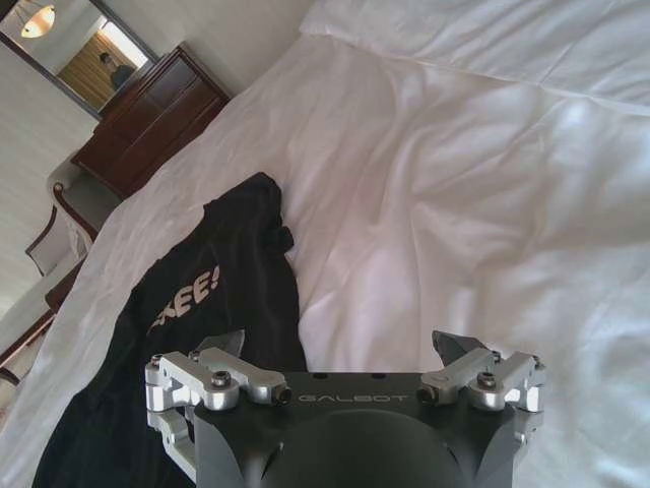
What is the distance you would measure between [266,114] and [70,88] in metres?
2.785

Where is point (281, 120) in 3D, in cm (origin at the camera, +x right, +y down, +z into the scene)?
(-8.7, -28.8, 90.3)

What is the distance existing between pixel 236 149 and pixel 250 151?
111 mm

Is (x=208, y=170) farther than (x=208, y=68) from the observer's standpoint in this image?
No

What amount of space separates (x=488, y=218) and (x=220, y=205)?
1.804 ft

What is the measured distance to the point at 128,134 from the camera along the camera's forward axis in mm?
2875

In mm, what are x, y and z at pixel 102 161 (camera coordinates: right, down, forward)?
(-1608, -637, 2917)

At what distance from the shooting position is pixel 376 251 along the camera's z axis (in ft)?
1.307

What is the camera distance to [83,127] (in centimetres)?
320.3

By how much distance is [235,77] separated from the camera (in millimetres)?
3283

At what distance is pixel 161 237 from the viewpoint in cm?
97.3

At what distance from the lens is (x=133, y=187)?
305.5cm

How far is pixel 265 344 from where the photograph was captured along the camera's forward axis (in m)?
0.428

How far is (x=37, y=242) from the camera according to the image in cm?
349.1

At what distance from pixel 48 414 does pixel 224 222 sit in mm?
478

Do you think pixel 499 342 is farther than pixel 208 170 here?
No

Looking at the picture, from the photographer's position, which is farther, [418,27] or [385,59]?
[385,59]

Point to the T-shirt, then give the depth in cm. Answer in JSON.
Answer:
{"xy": [203, 295], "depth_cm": 62.7}
